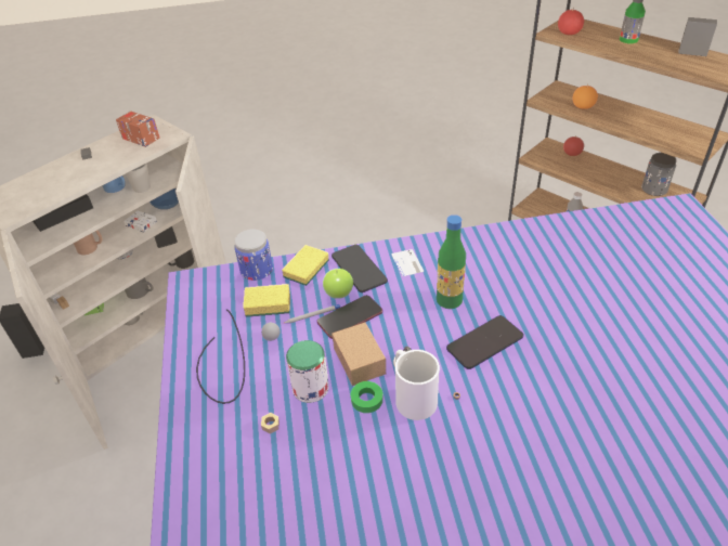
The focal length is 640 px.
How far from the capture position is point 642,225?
1628mm

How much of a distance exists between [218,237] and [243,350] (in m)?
1.20

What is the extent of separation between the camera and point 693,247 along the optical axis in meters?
1.56

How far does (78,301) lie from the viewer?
223.6cm

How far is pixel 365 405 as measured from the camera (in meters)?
1.24

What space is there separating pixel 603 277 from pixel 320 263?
0.67 meters

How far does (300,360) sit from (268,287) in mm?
312

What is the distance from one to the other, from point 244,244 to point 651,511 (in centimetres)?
97.8

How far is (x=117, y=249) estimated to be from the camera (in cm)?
221.8

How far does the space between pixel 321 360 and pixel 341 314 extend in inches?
9.30

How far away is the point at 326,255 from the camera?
156.4 centimetres

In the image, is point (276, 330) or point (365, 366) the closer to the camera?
point (365, 366)

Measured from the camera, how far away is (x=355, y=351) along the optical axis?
1.30 metres

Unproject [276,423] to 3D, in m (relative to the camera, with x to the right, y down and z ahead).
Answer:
(-0.166, 0.285, 1.221)

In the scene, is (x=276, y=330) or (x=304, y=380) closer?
(x=304, y=380)

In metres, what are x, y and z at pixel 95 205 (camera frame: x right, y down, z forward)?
(-0.912, -0.230, 2.179)

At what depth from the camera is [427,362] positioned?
48.26 inches

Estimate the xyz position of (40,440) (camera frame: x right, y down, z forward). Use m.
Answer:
(-1.097, 0.568, 2.171)

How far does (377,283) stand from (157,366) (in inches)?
48.61

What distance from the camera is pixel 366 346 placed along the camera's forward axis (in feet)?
4.29
